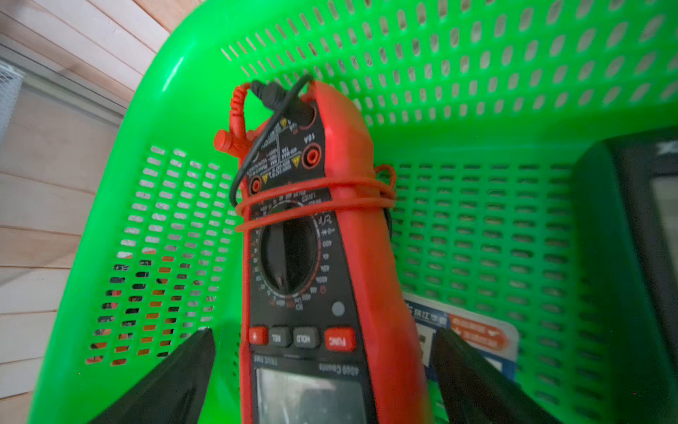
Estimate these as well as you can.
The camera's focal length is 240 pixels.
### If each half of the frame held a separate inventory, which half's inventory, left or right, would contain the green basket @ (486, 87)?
right

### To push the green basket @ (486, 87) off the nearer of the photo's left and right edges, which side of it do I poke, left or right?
left

